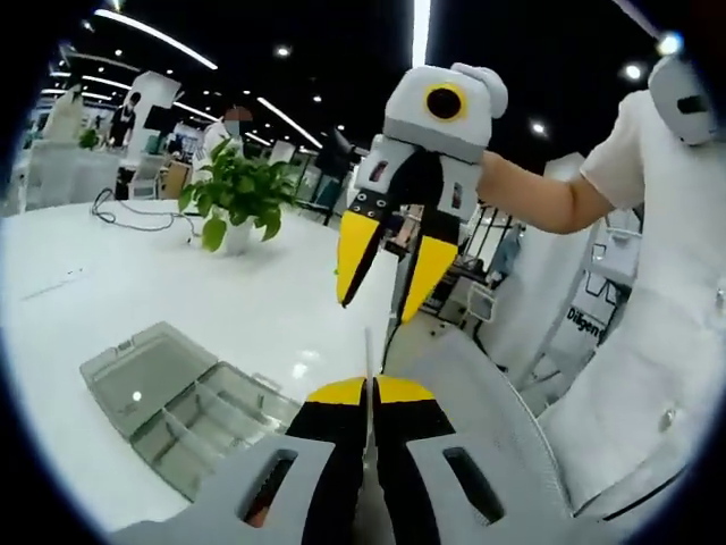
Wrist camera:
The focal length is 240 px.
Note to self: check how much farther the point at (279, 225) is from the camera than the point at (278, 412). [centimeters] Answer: Depth difference is 42.3 centimeters.
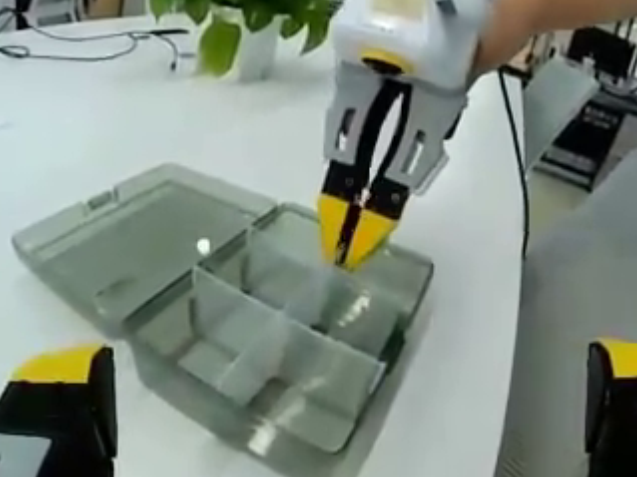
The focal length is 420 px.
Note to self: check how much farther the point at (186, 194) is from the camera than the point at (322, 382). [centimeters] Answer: Depth difference is 10.9 centimeters.
